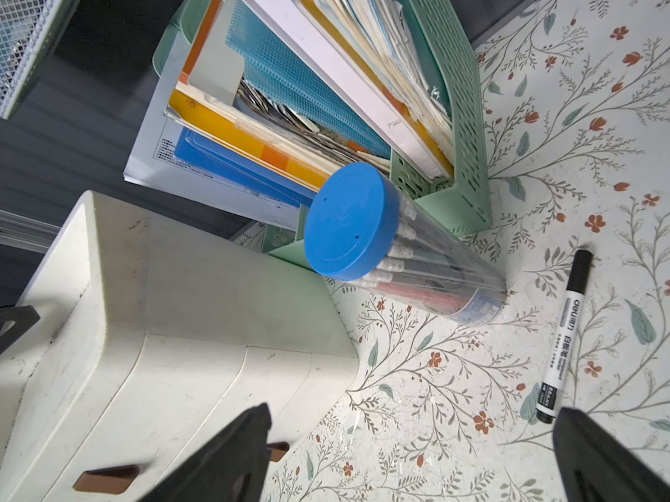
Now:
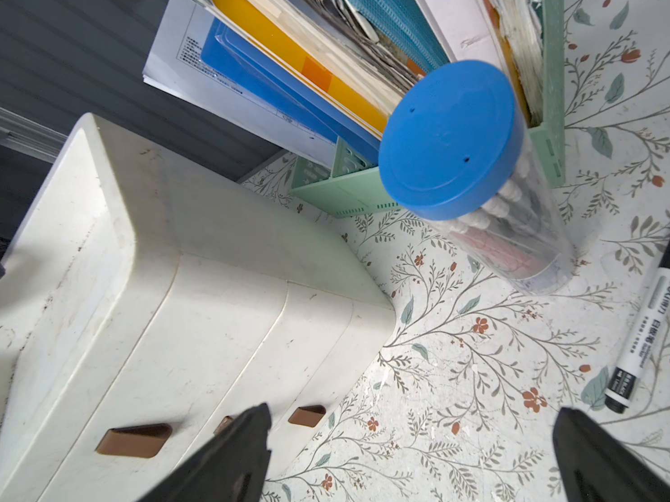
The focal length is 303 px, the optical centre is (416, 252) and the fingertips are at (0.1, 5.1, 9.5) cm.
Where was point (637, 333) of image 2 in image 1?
[554, 349]
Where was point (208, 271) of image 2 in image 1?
[170, 348]
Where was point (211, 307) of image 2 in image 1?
[171, 376]
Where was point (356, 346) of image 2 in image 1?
[317, 393]
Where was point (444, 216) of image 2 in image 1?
[351, 277]
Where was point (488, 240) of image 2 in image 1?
[402, 288]
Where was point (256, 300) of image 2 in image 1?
[214, 366]
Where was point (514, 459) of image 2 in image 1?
[471, 482]
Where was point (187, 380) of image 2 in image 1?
[152, 431]
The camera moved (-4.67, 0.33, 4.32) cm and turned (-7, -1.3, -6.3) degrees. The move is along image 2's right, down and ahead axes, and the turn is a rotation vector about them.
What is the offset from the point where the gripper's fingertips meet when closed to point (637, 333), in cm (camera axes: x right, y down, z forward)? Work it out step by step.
In image 1: (554, 349)
Lens distortion: small
With the camera's turn undone = (554, 349) rotated by (7, 1.3, 6.3) degrees = (548, 325)
Disparity in x = 548 - 637 = -89 px
Pixels from centre = 548 - 416 = 132 px
Depth = (focal length · move right - pixels from centre · move ahead) / disparity = (303 · (-4.67) - 132 · 4.32) / (-89) = (-1415.01 - 570.24) / (-89) = -1985.25 / (-89) = 22.3 cm
Right of the camera ≈ 16.4 cm
Down from the camera ≈ 5.6 cm
Offset = (right, down, depth) - fingertips = (16.4, 5.6, 22.3) - (0.1, 5.1, 9.5) = (16.3, 0.5, 12.8) cm
Would closing now pinch that exact spot? no
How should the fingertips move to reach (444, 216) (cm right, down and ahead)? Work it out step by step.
In image 1: (351, 277)
Lens distortion: small
With the camera's turn undone = (351, 277) rotated by (7, 1.3, 6.3) degrees = (358, 233)
Disparity in x = 358 - 444 = -86 px
Pixels from centre = 358 - 416 = -58 px
Depth = (focal length · move right - pixels from centre · move ahead) / disparity = (303 · (-4.67) - (-58) · 4.32) / (-86) = (-1415.01 - (-250.56)) / (-86) = -1164.45 / (-86) = 13.5 cm
Right of the camera = (x - centre x) · depth / focal length = (444 - 416) · 13.5 / 303 = 1.2 cm
Down from the camera = (y - centre y) · depth / focal length = (216 - 252) · 13.5 / 303 = -1.6 cm
Offset = (right, down, depth) - fingertips = (1.2, -1.6, 13.5) - (0.1, 5.1, 9.5) = (1.1, -6.7, 4.0) cm
Would closing now pinch that exact spot? no
